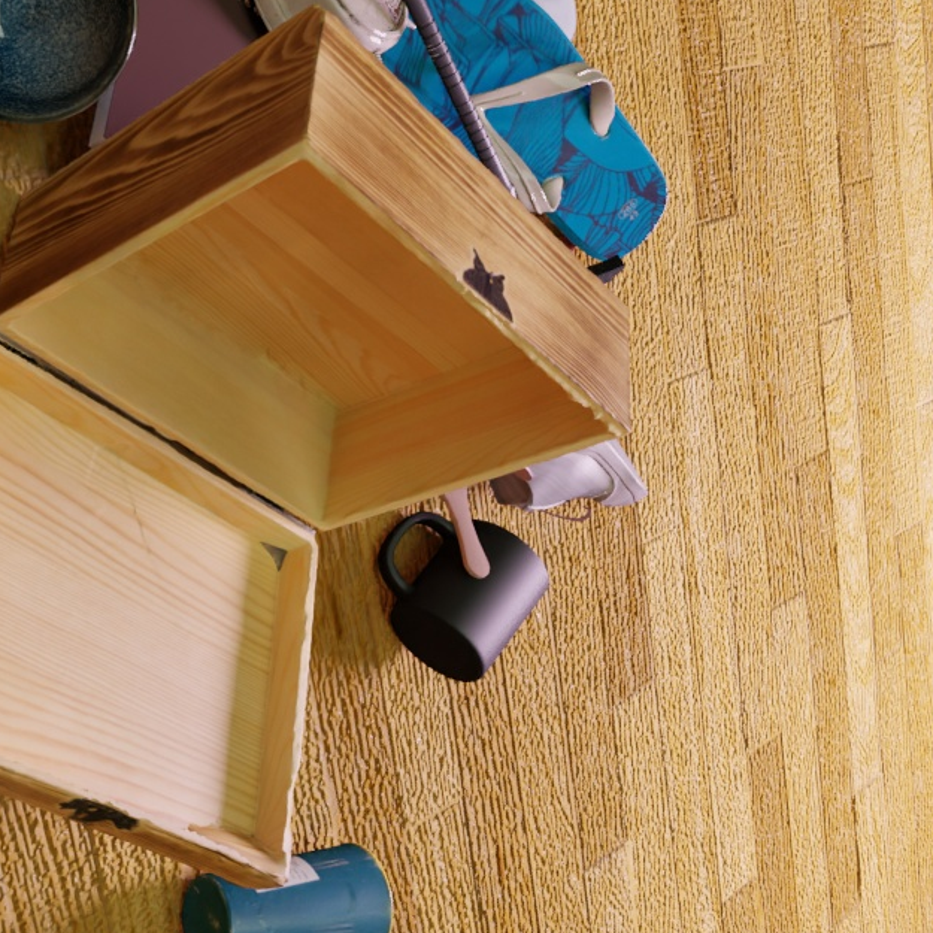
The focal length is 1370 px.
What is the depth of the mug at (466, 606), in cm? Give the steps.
Opposite edges: (382, 540), (513, 636)
Real size: about 11.5 cm
Apparent size = sqrt((513 - 382)^2 + (636 - 540)^2) = 162 px
Distance = focal length * real size / apparent size = 1370 * 11.5 / 162 = 97.3 cm
